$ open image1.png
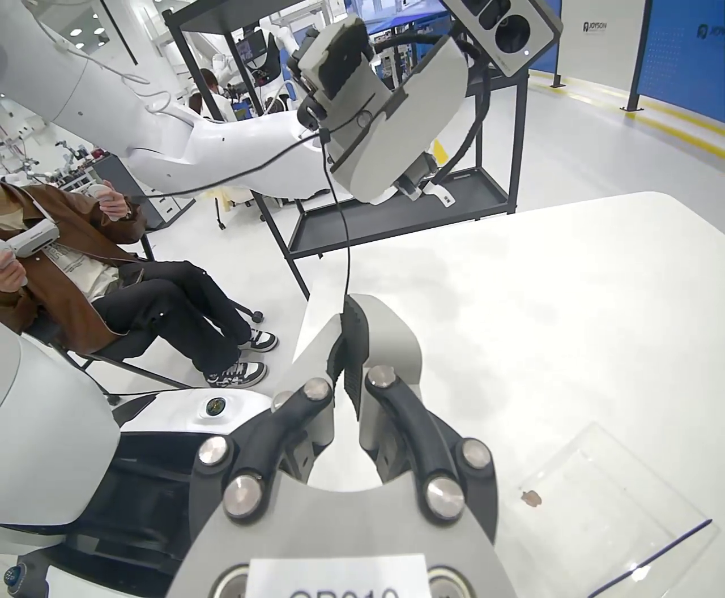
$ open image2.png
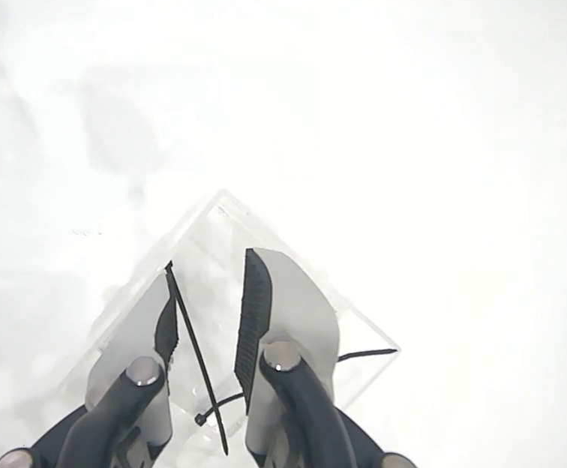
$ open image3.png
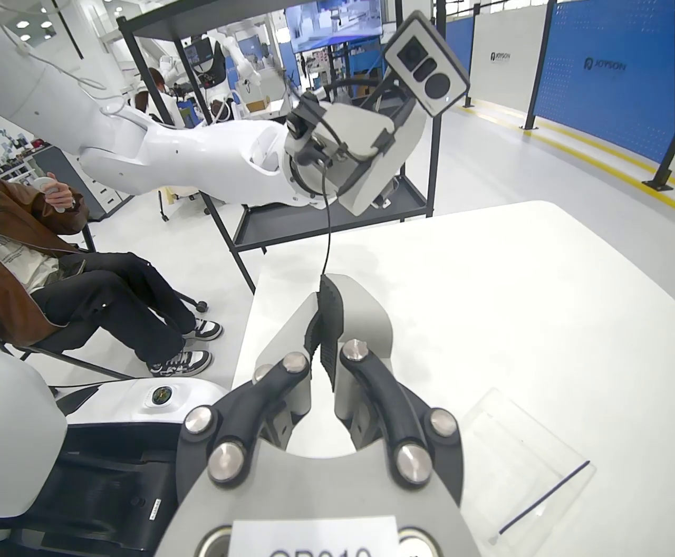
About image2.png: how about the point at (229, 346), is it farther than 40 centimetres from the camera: Nope.
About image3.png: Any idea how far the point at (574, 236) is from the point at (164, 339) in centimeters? A straight line from the point at (574, 236) to the point at (164, 339) would be 102.8 centimetres long.
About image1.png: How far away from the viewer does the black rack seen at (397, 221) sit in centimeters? The range from the camera to the black rack seen at (397, 221) is 88.8 centimetres.
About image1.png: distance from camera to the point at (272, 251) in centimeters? The distance from the camera to the point at (272, 251) comes out to 159.3 centimetres.
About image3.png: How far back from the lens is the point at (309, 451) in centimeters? The point at (309, 451) is at a depth of 25.6 centimetres.
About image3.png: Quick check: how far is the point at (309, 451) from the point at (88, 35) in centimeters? The actual distance between the point at (309, 451) and the point at (88, 35) is close to 437.3 centimetres.
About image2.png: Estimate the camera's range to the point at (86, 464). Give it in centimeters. In camera coordinates, the point at (86, 464) has a depth of 5.8 centimetres.
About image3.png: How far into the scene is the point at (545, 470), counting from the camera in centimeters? From where the picture was taken, the point at (545, 470) is about 20.8 centimetres away.
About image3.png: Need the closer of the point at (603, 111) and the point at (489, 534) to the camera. Of the two, the point at (603, 111) and the point at (489, 534), the one nearest the camera is the point at (489, 534).
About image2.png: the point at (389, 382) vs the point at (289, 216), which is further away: Seen from the camera, of the point at (389, 382) and the point at (289, 216) the further one is the point at (389, 382).
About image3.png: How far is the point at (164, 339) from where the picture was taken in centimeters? The point at (164, 339) sits 79.6 centimetres from the camera.
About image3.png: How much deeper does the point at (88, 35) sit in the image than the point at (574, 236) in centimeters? The point at (88, 35) is more remote from the camera than the point at (574, 236) by 207.0 centimetres.
